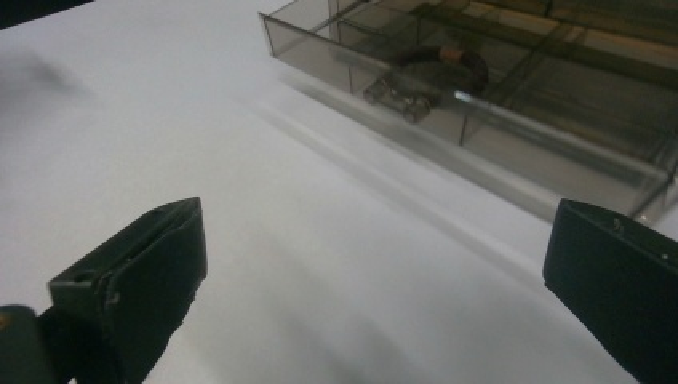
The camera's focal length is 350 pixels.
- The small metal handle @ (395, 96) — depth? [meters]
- 0.177 m
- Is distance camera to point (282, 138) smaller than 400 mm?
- yep
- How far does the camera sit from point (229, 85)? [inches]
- 11.2 in
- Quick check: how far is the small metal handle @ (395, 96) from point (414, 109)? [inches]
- 0.6 in
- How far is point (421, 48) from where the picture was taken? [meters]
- 0.226 m
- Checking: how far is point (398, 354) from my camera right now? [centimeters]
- 14.3 cm
